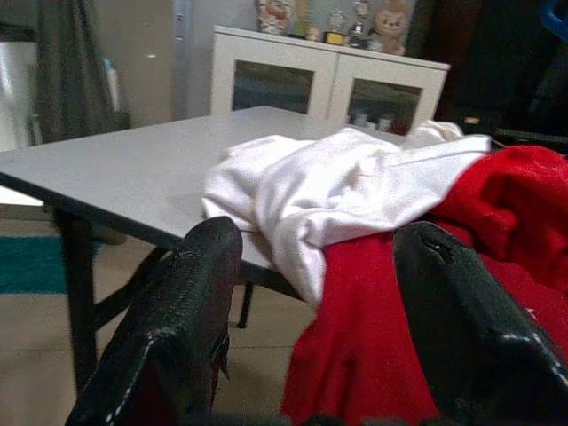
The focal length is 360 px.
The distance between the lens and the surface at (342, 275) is 22.2 cm.
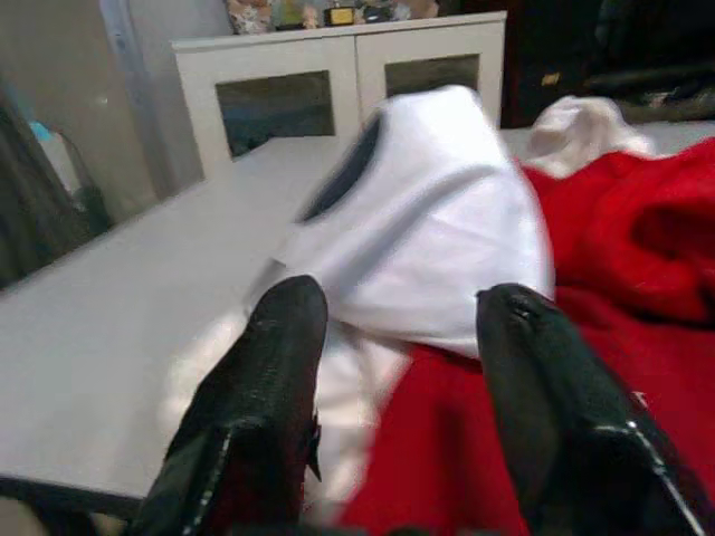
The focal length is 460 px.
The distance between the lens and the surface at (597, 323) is 19.3 cm.
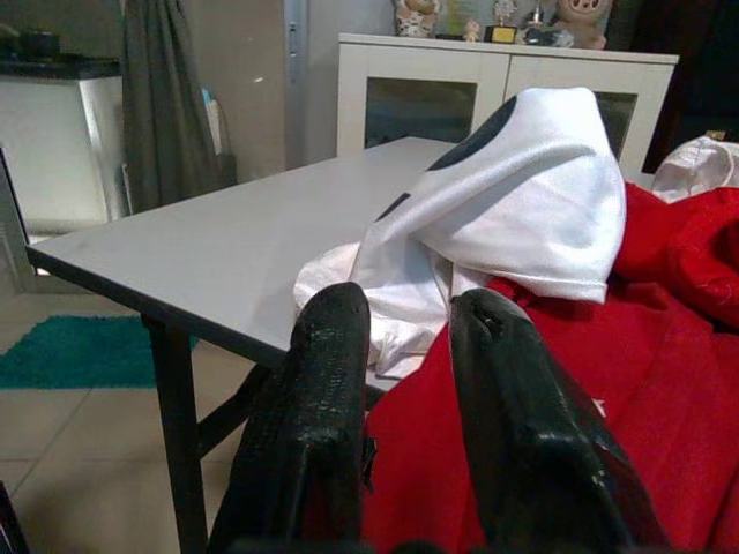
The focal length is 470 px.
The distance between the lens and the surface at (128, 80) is 123.5 cm.
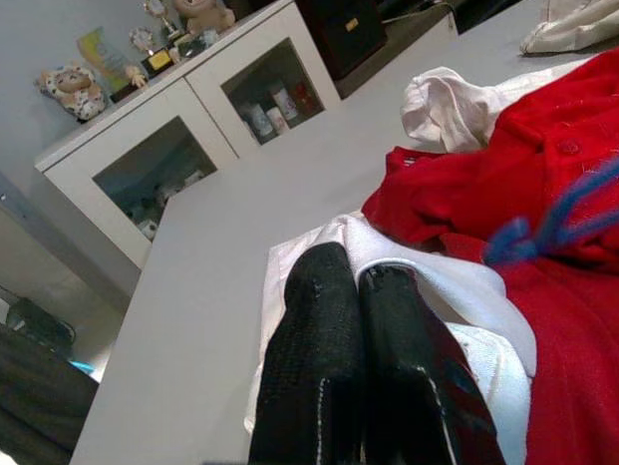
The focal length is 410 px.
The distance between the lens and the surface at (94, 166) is 90.5 cm.
